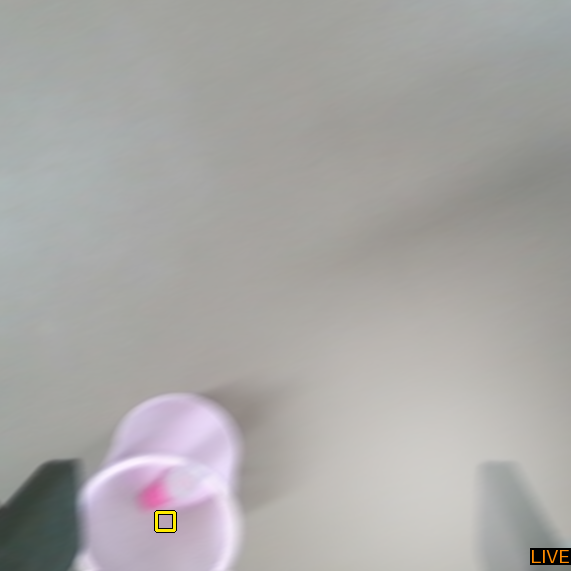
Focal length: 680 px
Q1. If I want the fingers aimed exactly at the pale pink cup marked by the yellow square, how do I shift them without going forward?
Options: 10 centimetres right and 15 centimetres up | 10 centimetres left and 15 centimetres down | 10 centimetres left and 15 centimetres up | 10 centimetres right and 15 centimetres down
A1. 10 centimetres left and 15 centimetres down

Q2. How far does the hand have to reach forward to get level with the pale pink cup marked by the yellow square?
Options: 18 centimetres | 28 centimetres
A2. 28 centimetres

